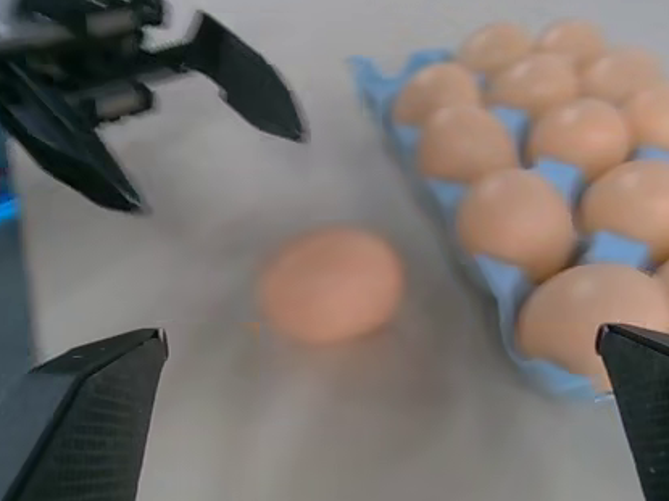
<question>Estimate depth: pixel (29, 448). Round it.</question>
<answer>roughly 6 cm</answer>
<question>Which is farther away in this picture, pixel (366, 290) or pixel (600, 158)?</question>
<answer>pixel (600, 158)</answer>
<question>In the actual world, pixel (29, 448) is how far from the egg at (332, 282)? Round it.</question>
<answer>roughly 15 cm</answer>
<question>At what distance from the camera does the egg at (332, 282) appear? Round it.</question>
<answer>roughly 21 cm</answer>
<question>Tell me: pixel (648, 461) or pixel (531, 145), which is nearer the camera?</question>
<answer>pixel (648, 461)</answer>
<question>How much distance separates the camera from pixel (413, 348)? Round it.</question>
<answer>roughly 22 cm</answer>
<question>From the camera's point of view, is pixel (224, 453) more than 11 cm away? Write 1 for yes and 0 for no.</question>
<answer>1</answer>
